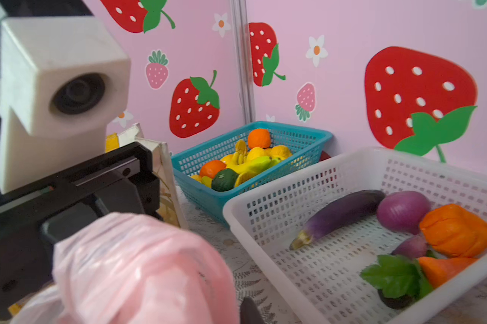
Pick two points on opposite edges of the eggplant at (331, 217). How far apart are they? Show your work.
True span ≈ 17.3 cm
Edge pixels: (298, 233), (383, 193)
Apparent span = √((383 − 298)² + (233 − 193)²) = 94 px
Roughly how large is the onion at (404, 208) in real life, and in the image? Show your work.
True span ≈ 6.7 cm
Edge pixels: (393, 230), (413, 191)
Apparent span = √((413 − 393)² + (230 − 191)²) = 44 px
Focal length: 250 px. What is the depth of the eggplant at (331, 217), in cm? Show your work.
Distance = focal length × true span ÷ apparent span = 250 × 17.3 ÷ 94 = 46.0 cm
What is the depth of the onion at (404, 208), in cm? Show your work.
Distance = focal length × true span ÷ apparent span = 250 × 6.7 ÷ 44 = 38.1 cm
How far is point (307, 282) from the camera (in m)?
0.38
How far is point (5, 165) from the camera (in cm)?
11.1
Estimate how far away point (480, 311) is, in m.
0.31
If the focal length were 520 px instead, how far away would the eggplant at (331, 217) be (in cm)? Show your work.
Distance = focal length × true span ÷ apparent span = 520 × 17.3 ÷ 94 = 95.7 cm
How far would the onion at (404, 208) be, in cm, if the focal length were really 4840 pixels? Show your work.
Distance = focal length × true span ÷ apparent span = 4840 × 6.7 ÷ 44 = 737.0 cm
